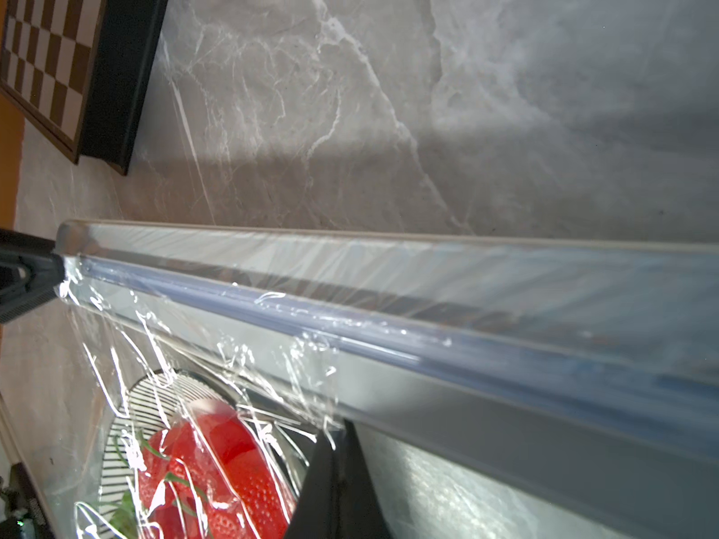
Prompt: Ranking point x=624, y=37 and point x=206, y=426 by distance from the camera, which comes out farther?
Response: Measured from the camera, the farther of point x=624, y=37 and point x=206, y=426 is point x=206, y=426.

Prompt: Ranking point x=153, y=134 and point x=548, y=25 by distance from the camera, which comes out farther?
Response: Measured from the camera, the farther of point x=153, y=134 and point x=548, y=25 is point x=153, y=134.

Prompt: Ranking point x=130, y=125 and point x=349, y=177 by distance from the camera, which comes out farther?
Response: Measured from the camera, the farther of point x=130, y=125 and point x=349, y=177 is point x=130, y=125.

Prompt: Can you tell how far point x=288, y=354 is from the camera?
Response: Point x=288, y=354 is at a depth of 9.6 cm.

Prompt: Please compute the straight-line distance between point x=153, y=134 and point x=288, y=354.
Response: The segment joining point x=153, y=134 and point x=288, y=354 has a length of 25.6 cm.

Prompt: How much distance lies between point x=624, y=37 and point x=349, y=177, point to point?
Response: From point x=624, y=37 to point x=349, y=177 it is 11.1 cm.

